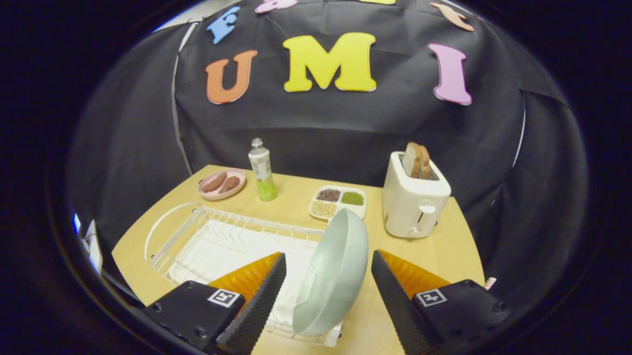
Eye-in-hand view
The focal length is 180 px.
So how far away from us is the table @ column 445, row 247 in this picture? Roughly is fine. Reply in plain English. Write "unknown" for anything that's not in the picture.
Around 325 mm.
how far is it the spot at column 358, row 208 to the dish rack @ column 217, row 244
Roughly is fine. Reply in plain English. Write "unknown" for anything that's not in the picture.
About 423 mm.
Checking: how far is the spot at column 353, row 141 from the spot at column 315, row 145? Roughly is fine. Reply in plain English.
Around 158 mm.
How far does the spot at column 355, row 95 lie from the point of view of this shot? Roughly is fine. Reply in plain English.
575 mm from the camera.
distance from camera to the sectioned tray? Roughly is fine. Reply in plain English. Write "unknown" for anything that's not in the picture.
It's about 539 mm away.
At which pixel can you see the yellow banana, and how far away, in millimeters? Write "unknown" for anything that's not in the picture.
unknown
